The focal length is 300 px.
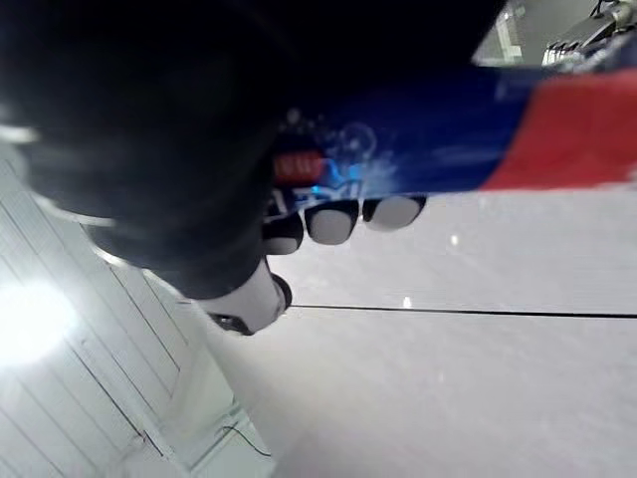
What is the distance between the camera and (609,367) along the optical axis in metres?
0.396

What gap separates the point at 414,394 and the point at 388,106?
69.9cm

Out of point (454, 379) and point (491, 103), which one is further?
point (454, 379)

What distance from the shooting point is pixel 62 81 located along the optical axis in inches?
1.61

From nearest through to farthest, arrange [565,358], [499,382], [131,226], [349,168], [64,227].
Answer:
[131,226] → [349,168] → [565,358] → [499,382] → [64,227]

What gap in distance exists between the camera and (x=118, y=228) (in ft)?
0.208

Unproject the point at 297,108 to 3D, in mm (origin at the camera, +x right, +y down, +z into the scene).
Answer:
(-4, -37, 79)

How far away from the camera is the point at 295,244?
0.126 metres

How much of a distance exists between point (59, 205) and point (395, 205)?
0.333 ft

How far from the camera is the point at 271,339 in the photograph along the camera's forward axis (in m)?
0.935

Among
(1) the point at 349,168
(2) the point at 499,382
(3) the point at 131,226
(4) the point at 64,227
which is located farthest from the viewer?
(4) the point at 64,227

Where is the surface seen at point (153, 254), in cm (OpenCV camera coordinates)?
(-3.7, 0.1, 7.0)

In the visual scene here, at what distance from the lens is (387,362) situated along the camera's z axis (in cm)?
65.4

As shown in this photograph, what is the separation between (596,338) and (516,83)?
481mm

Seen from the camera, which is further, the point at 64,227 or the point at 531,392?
the point at 64,227

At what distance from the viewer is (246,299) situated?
96mm

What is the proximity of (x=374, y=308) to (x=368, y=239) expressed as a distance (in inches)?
6.00

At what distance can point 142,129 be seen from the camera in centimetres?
4.7

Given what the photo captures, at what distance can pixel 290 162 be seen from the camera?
0.088 meters

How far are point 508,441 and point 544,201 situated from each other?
465mm

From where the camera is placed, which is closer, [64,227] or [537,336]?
[537,336]

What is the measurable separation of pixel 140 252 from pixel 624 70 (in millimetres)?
116

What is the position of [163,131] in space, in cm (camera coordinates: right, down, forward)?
(-2.4, -1.9, 4.8)
